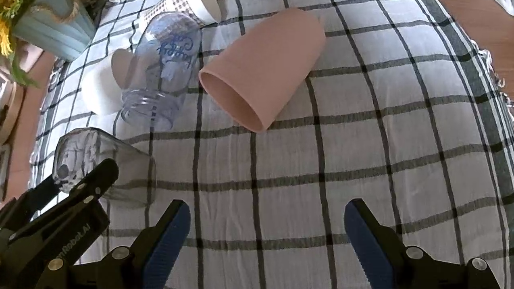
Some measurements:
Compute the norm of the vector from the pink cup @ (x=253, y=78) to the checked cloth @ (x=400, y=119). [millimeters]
Close to 140mm.
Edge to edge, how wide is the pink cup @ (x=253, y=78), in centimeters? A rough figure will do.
Just about 6cm.
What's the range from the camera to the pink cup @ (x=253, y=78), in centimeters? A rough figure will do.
Roughly 18cm.
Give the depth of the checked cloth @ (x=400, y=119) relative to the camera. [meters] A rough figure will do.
Around 0.21m.
